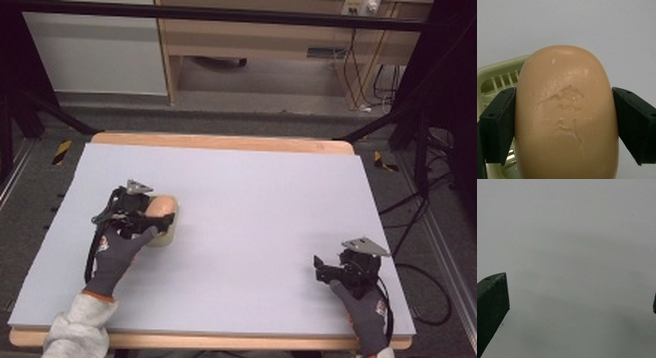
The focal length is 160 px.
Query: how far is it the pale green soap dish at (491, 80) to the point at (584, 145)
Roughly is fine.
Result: 13 cm
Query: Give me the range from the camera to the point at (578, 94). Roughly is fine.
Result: 8 cm
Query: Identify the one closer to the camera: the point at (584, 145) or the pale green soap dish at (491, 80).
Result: the point at (584, 145)
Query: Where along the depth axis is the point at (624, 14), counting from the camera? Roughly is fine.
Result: 28 cm
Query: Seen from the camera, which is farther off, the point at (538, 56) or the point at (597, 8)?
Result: the point at (597, 8)
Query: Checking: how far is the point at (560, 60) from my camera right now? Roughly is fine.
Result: 9 cm
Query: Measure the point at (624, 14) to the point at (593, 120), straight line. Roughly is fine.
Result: 26 cm
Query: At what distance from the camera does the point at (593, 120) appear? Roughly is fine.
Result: 8 cm
